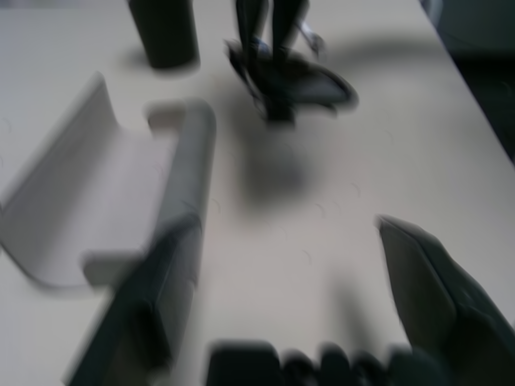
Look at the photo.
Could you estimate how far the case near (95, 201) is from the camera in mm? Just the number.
217

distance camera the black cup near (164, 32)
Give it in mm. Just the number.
345

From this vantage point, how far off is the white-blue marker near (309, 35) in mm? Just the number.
404

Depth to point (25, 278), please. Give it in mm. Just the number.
175

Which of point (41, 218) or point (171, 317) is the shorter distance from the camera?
point (171, 317)

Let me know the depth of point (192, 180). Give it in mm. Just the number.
192

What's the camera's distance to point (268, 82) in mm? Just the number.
167

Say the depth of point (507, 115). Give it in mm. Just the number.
1680

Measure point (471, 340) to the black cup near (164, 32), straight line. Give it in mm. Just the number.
378

